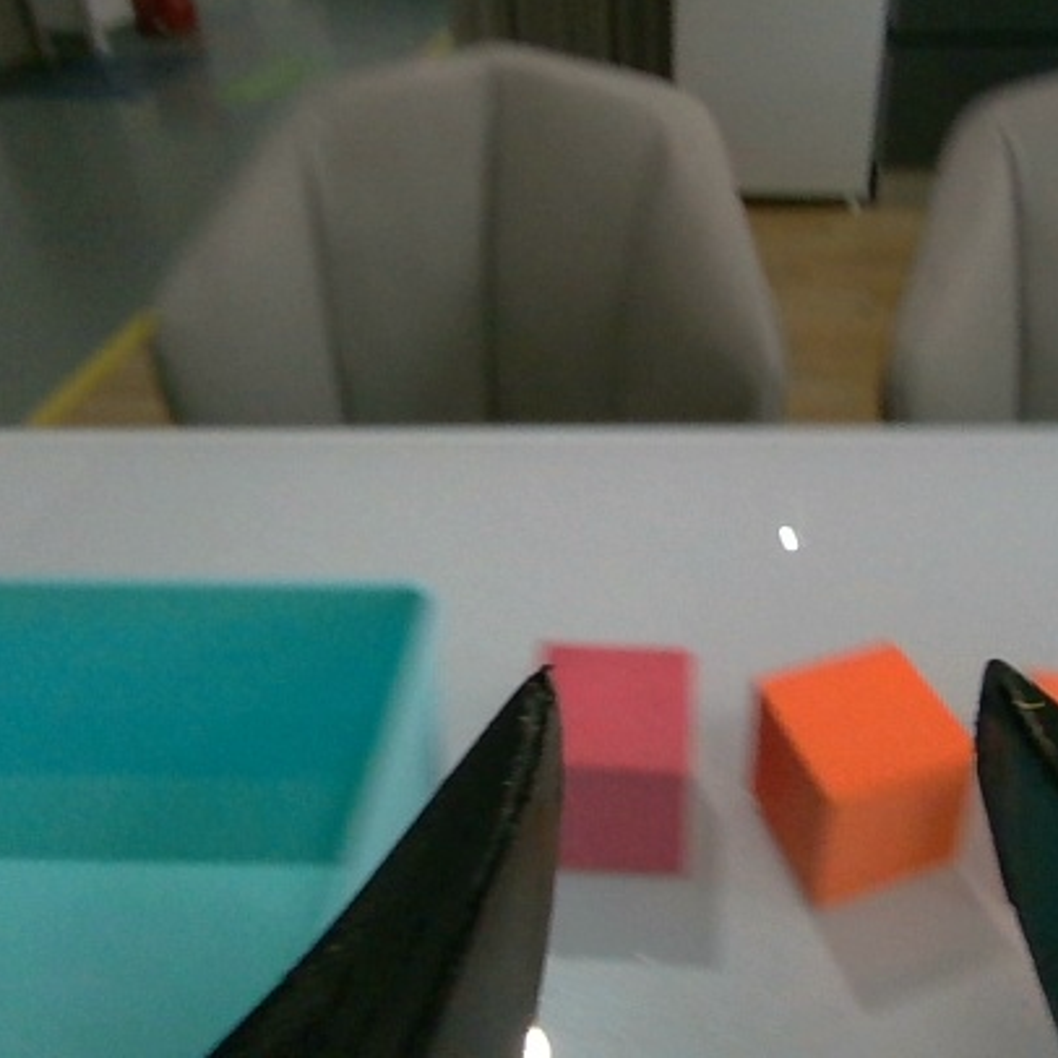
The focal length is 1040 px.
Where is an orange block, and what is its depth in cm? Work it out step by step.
Position in the image: (863, 757)
Opposite edges: (822, 663), (905, 875)
Apparent size = √((905 − 822)² + (875 − 663)²) = 228 px
Actual size ≈ 8.1 cm
Distance = focal length × actual size ÷ apparent size = 1040 × 8.1 ÷ 228 = 36.9 cm
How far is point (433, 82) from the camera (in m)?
0.788
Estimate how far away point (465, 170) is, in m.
0.789
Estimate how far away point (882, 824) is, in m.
0.355
